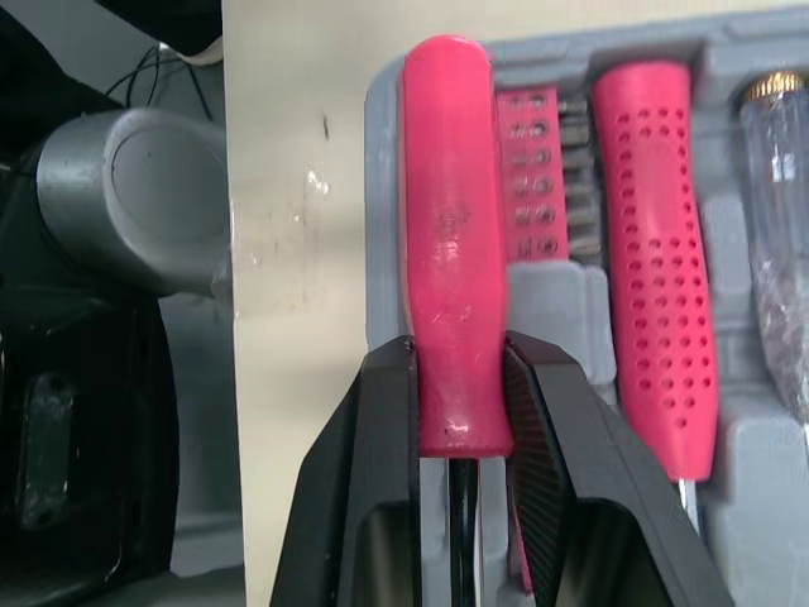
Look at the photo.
<question>Would you say the dotted pink handle at x=645, y=242 or the smooth pink tool handle at x=454, y=215 is farther from the camera?</question>
<answer>the dotted pink handle</answer>
<question>What's the end-to-end length of the dotted pink handle at x=645, y=242? A rough figure will do.</question>
<answer>around 103 mm</answer>
